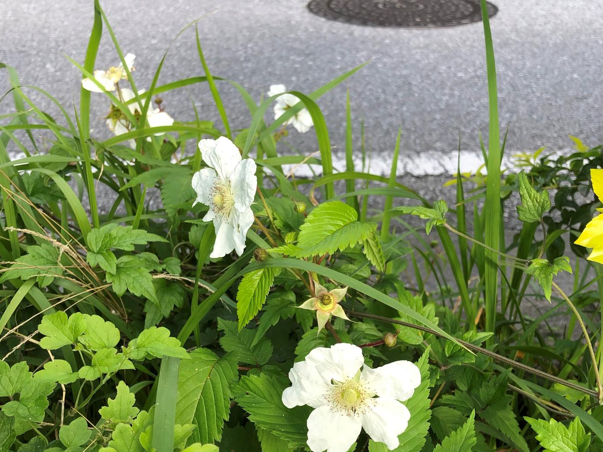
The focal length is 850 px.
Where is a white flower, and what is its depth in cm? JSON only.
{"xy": [351, 397], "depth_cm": 39.6}
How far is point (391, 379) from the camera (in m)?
0.398
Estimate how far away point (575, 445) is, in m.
0.410
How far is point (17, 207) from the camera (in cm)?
56.7
